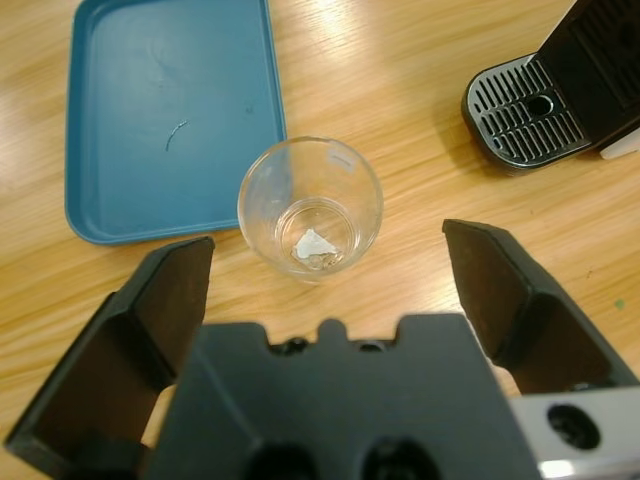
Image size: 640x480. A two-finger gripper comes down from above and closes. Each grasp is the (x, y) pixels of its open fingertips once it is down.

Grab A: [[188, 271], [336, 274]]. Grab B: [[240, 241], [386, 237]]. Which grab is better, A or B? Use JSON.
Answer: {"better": "B", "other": "slips"}

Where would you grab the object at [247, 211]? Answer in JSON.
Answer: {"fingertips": [[237, 230], [388, 208]]}

